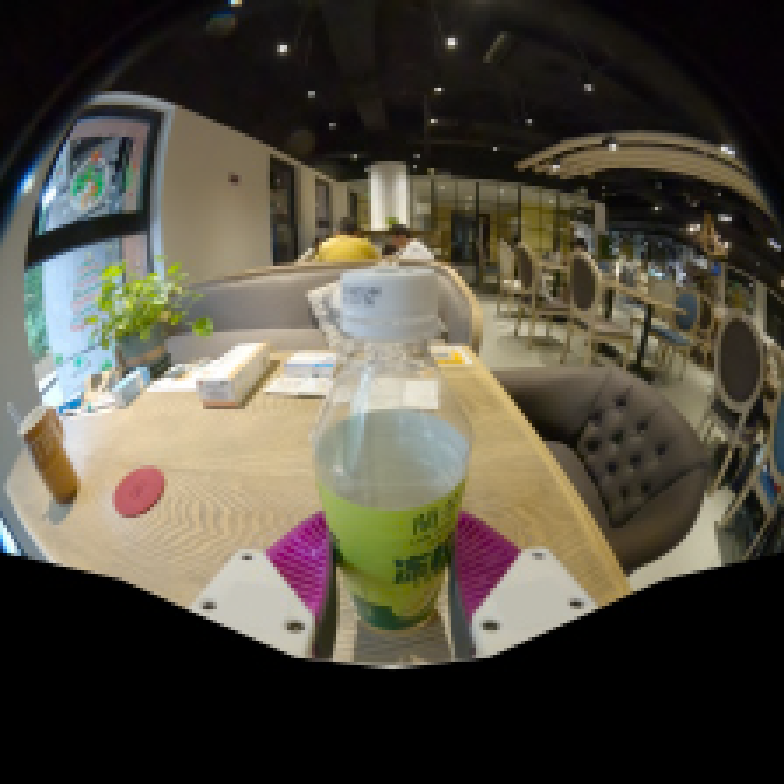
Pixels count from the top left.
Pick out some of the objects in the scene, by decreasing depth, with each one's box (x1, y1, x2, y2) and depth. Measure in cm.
- wooden dining chair: [497, 238, 522, 312]; 328.1 cm
- wooden dining chair: [514, 242, 570, 346]; 253.2 cm
- wooden dining chair: [560, 252, 634, 371]; 181.7 cm
- grey sofa: [168, 262, 483, 360]; 149.3 cm
- white tissue box: [284, 350, 336, 378]; 53.8 cm
- white tissue box: [196, 343, 270, 410]; 42.0 cm

